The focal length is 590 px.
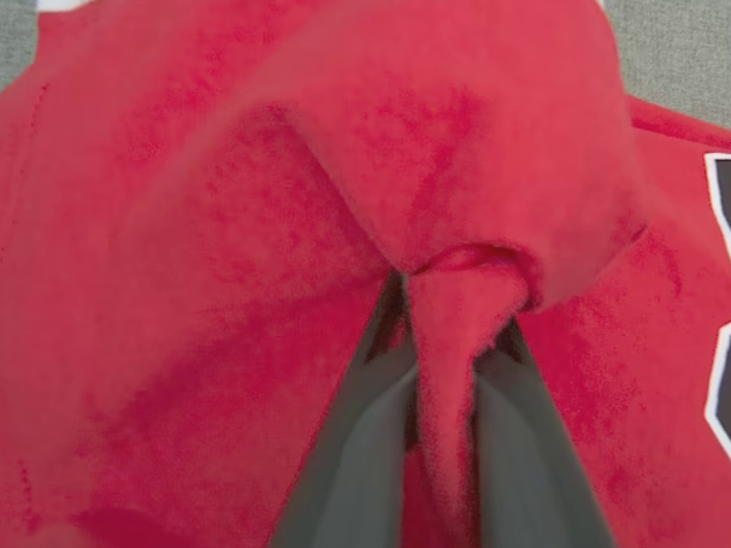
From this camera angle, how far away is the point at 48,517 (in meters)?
0.154

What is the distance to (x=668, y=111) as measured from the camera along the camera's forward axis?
197 millimetres

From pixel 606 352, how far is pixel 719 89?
126mm

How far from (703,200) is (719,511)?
86 mm

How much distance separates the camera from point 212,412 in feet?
0.470

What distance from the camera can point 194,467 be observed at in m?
0.144

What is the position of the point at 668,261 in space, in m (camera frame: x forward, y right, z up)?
(0.157, 0.084, 0.003)

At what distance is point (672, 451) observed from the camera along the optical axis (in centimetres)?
14.7

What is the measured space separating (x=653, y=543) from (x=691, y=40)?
0.580ft

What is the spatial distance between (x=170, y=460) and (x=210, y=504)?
0.014 m

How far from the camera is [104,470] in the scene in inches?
5.83

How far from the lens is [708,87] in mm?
206

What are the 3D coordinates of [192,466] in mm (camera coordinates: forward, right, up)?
(144, -39, -44)

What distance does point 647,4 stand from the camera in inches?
8.37

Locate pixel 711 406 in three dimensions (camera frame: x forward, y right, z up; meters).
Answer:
(0.151, 0.090, -0.035)

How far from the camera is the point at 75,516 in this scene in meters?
0.152
